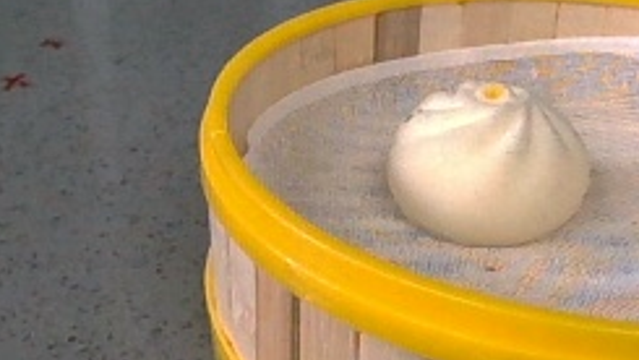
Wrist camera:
**Question:** For someone looking through this camera's viewfinder, is the white pleated bun on their right or left?
**Answer:** Right.

**Question:** Where should a robot be, right or left of the white pleated bun, to push it away from the side edge of the picture it's nearest?
**Answer:** Right.

